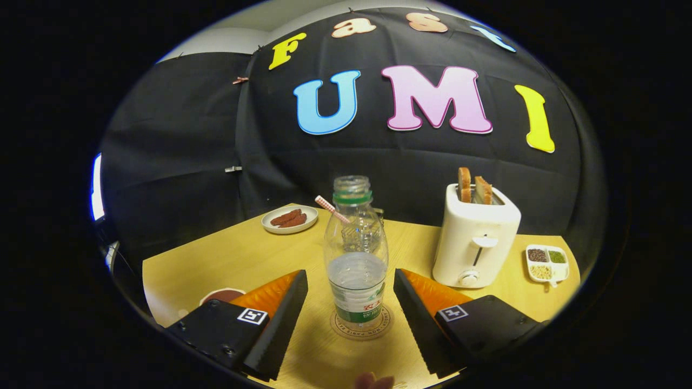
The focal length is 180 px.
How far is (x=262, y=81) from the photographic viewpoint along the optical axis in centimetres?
70.2

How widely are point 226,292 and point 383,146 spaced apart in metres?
0.579

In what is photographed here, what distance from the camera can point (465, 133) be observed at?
407mm

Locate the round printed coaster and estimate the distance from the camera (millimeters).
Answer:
[362,334], 156 millimeters

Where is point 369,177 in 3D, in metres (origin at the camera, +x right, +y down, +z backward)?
(0.063, -0.095, -0.606)

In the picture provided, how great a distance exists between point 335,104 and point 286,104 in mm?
289

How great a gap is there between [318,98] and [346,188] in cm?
67.2

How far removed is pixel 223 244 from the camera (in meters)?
0.427

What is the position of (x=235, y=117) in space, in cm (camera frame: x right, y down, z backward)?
(-74.0, -61.8, -83.2)

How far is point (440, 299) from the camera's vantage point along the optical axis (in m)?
0.085

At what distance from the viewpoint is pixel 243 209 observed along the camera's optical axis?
98.4cm

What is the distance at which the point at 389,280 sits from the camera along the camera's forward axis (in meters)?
0.262

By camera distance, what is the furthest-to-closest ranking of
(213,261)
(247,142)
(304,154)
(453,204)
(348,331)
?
(247,142)
(304,154)
(213,261)
(453,204)
(348,331)

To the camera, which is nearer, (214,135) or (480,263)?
(480,263)

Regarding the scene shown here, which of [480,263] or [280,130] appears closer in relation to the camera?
[480,263]

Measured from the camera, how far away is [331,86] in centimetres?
54.7

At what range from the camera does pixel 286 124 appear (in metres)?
0.708

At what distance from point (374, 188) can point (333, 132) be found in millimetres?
285
